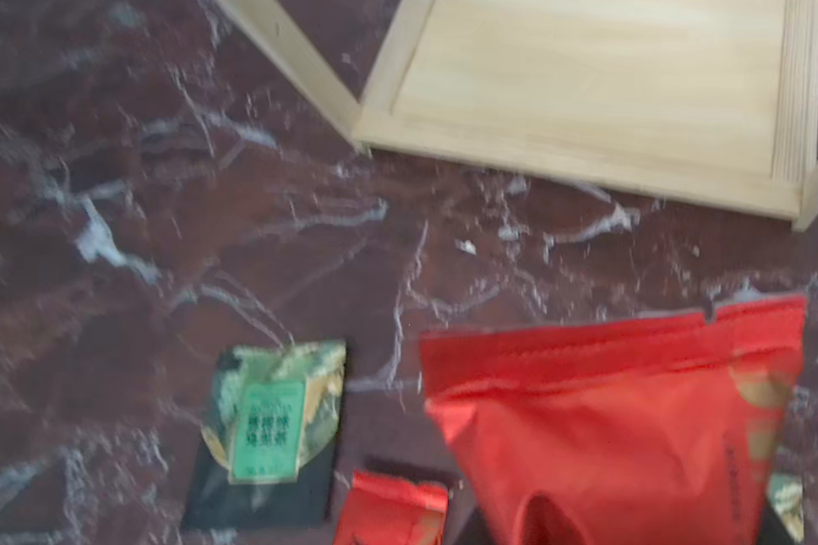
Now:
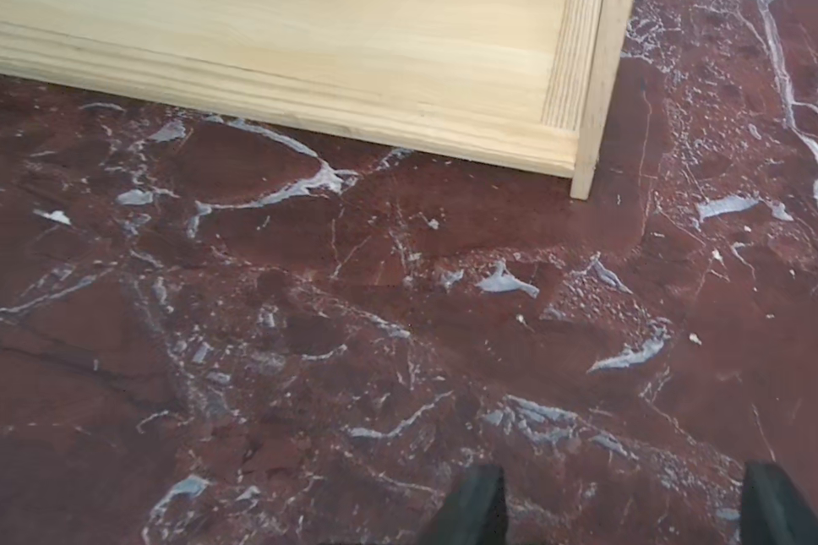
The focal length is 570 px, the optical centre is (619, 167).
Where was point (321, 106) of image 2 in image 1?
[617, 171]
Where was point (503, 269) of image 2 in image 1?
[748, 285]
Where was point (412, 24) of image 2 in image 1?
[668, 96]
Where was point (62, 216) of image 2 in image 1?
[471, 247]
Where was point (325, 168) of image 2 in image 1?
[618, 210]
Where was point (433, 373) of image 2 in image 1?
hidden
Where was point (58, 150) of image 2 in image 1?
[457, 201]
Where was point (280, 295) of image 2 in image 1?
[607, 301]
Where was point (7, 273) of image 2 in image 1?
[452, 284]
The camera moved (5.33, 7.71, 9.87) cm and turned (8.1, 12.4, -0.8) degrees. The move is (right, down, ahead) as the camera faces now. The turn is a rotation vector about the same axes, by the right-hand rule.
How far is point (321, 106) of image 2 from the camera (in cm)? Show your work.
In image 1: (617, 171)
Lens distortion: small
Without the rotation = (617, 171) rotated by (-8.1, -12.4, 0.8) degrees = (490, 253)
Shift in x = 490 − 321 = 169 px
Pixels from centre = 490 − 619 = -129 px
Depth = (focal length × move right − pixels from centre × move ahead) ÷ shift = (570 × 5.33 − (-129) × 9.87) ÷ 169 = (3038.1 − (-1273.23)) ÷ 169 = 4311.33 ÷ 169 = 25.5 cm
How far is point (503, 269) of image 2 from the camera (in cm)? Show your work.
In image 1: (748, 285)
Lens distortion: small, but non-square pixels can throw off triangulation
Depth by eye ≈ 24.9 cm
